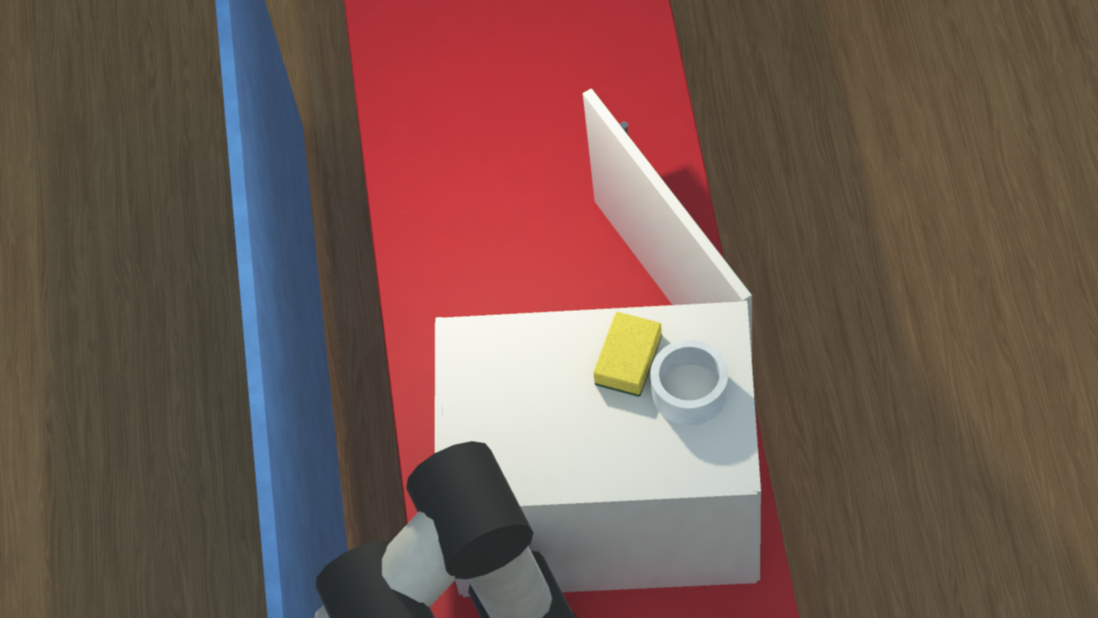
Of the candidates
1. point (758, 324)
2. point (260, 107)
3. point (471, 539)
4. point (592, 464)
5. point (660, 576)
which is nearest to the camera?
point (471, 539)

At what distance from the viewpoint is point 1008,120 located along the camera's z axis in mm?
4205

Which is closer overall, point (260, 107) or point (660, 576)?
point (660, 576)

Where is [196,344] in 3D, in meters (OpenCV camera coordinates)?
(-0.634, 0.064, 4.102)

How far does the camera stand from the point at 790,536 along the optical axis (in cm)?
383.2

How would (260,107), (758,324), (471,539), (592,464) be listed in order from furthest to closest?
(758,324) > (260,107) > (592,464) > (471,539)

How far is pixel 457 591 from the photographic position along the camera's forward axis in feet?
10.130

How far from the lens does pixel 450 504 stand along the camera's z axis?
255.0cm

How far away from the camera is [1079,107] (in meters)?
4.207

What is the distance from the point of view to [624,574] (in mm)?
3028

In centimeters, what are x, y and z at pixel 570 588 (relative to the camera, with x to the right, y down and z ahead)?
(2.8, 37.5, 306.5)

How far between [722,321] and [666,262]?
0.268 m

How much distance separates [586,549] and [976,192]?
1.480 m

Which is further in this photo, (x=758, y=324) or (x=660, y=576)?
(x=758, y=324)

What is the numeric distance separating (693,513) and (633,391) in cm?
17.1

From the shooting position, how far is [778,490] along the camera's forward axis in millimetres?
3875

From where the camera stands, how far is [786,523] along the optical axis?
3.845 meters

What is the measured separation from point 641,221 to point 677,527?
1.643 ft

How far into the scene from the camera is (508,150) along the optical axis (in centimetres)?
343.3

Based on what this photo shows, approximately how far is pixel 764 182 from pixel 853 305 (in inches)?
11.92

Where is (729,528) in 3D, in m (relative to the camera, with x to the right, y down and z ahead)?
(0.229, 0.278, 2.904)

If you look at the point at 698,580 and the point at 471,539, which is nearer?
the point at 471,539

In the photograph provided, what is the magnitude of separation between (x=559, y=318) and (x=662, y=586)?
400 mm
